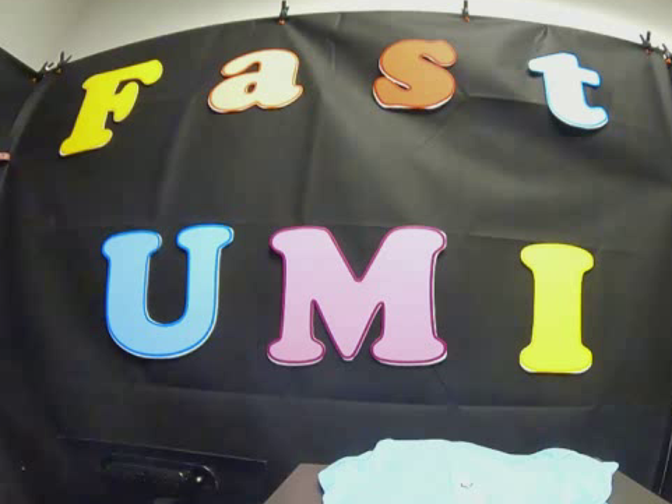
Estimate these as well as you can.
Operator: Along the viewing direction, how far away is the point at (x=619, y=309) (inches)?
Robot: That's 34.1 in.
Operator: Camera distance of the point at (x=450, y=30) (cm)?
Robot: 114.5 cm from the camera.
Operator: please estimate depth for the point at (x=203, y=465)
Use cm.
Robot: Roughly 53.0 cm.
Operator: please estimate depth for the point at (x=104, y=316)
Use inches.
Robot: It's about 37.7 in away.
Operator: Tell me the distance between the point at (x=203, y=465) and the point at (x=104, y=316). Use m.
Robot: It's about 0.580 m.
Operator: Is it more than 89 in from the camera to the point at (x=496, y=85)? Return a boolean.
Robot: false
